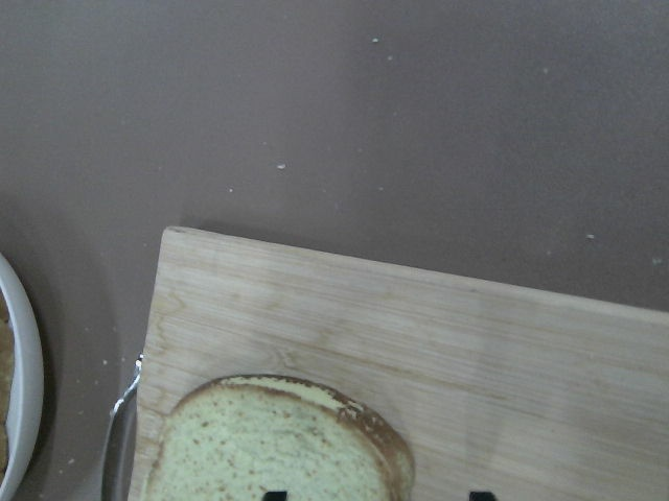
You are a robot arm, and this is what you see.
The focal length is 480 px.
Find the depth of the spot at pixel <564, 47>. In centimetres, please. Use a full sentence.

The range from the camera to the spot at pixel <564, 47> is 18.4 cm.

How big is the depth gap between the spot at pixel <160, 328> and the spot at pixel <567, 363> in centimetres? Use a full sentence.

The spot at pixel <160, 328> is farther from the camera than the spot at pixel <567, 363> by 6.2 cm.

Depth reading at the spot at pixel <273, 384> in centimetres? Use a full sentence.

The spot at pixel <273, 384> has a depth from the camera of 18.3 cm.

